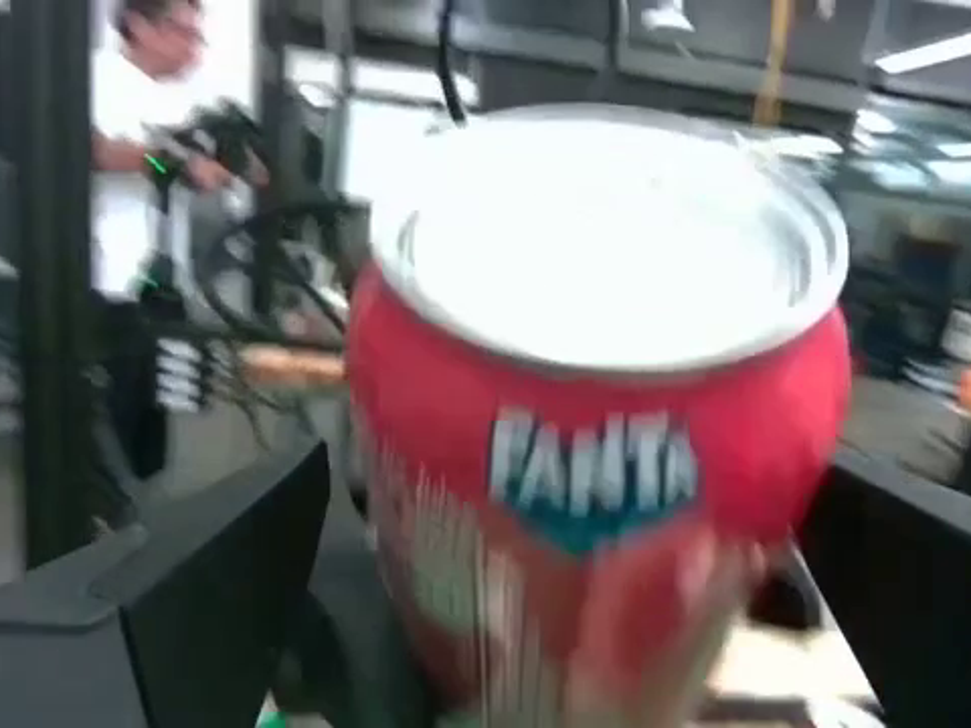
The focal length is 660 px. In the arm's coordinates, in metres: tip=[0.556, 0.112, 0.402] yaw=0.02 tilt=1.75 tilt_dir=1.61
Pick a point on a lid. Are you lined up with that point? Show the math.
Lid: pixel (599, 239)
Where the gripper would land, going straight down: (570, 469)
Offset right in the image: about -0.002 m
Offset up in the image: about -0.015 m, after correcting for the viewing angle (in raw pixels, the point is above the landing spot)
Image right, in the arm's axes = (cos(yaw), sin(yaw)) = (cos(0.02), sin(0.02)) = (1.000, 0.020)
Image up, in the arm's axes = (-sin(yaw), cos(yaw)) = (-0.020, 1.000)
Move = offset right * image right + offset up * image up = -0.002 * (1.000, 0.020) + (-0.015) * (-0.020, 1.000) = (-0.002, -0.015) m
Goal = tip + move = (0.556, 0.112) + (-0.002, -0.015) = (0.554, 0.097) m
Length of the move = sqrt((-0.002)^2 + (-0.015)^2) = 0.015 m
Lined up (within 0.02 m)? 0.015 < 0.02, so yes
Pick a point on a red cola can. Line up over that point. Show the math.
Red cola can: pixel (603, 286)
Where the gripper would land, going straight down: (570, 469)
Offset right in the image: about -0.002 m
Offset up in the image: about -0.022 m, after correcting for the viewing angle (in raw pixels, the point is above the landing spot)
Image right, in the arm's axes = (cos(yaw), sin(yaw)) = (cos(0.02), sin(0.02)) = (1.000, 0.020)
Image up, in the arm's axes = (-sin(yaw), cos(yaw)) = (-0.020, 1.000)
Move = offset right * image right + offset up * image up = -0.002 * (1.000, 0.020) + (-0.022) * (-0.020, 1.000) = (-0.002, -0.022) m
Goal = tip + move = (0.556, 0.112) + (-0.002, -0.022) = (0.554, 0.090) m
Length of the move = sqrt((-0.002)^2 + (-0.022)^2) = 0.022 m
Lined up to begin with (within 0.02 m)? 0.022 >= 0.02, so no
